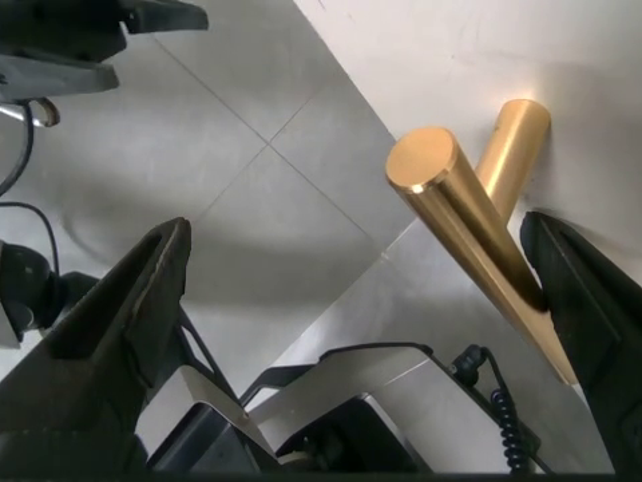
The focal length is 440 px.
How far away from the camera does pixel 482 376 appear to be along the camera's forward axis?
74.9cm

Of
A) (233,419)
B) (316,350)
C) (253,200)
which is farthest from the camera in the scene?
(316,350)

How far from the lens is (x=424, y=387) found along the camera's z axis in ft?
2.445

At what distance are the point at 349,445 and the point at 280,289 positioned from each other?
0.365 metres

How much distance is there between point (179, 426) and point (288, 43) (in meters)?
0.548

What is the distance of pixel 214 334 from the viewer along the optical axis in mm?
1005

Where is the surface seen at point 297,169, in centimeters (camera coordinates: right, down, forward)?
(-4.1, -12.8, 78.5)

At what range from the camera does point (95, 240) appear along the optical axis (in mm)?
705

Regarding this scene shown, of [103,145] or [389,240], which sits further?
[389,240]

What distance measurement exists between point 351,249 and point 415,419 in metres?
0.400

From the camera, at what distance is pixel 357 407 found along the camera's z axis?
782mm

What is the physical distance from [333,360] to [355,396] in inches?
3.33

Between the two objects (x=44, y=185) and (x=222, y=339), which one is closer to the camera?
(x=44, y=185)

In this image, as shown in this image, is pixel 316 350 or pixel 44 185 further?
pixel 316 350

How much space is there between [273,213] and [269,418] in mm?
390

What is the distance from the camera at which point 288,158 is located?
0.759 meters

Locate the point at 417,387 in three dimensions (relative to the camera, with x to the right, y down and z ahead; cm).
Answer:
(16.8, 25.4, 75.1)

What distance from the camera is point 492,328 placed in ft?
2.815

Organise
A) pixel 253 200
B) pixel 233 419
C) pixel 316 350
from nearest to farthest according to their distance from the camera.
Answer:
pixel 233 419, pixel 253 200, pixel 316 350

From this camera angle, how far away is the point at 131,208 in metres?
0.691

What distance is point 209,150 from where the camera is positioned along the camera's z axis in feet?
2.244

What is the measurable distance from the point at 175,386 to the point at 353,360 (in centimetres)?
34.0

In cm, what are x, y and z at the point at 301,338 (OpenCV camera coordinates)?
(-5.1, 26.2, 117.6)
